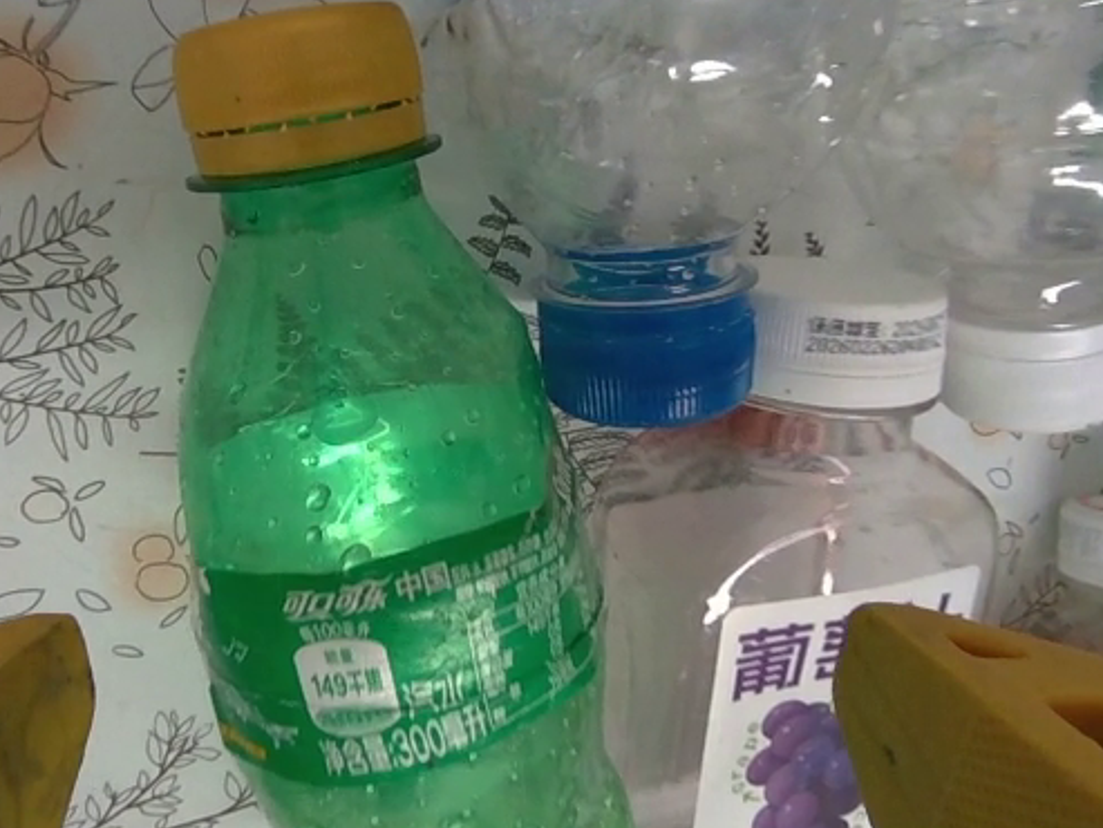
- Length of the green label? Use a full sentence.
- Along its longest axis, the green label measures 5.1 cm.
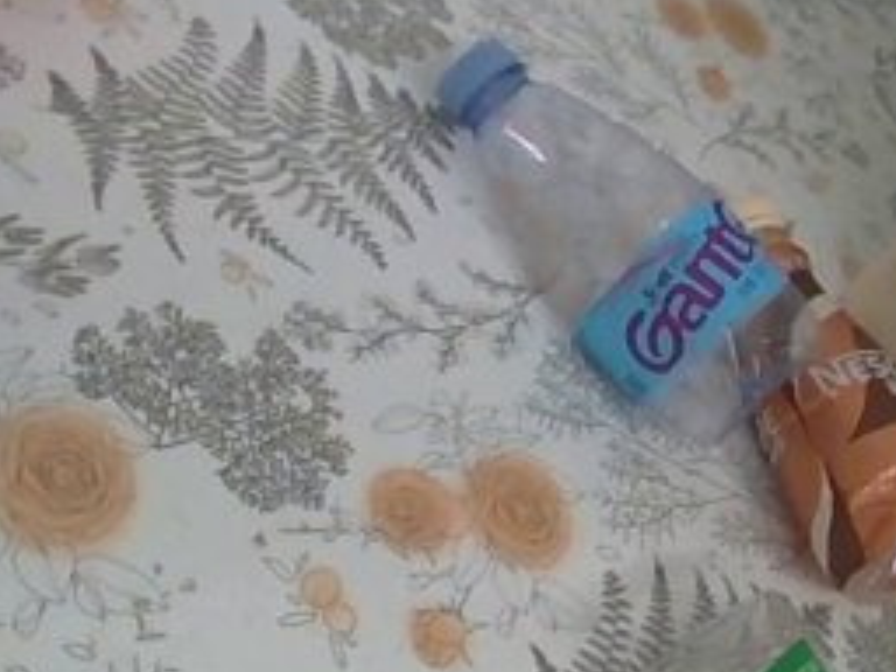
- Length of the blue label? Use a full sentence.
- Along its longest axis, the blue label measures 6.9 cm.
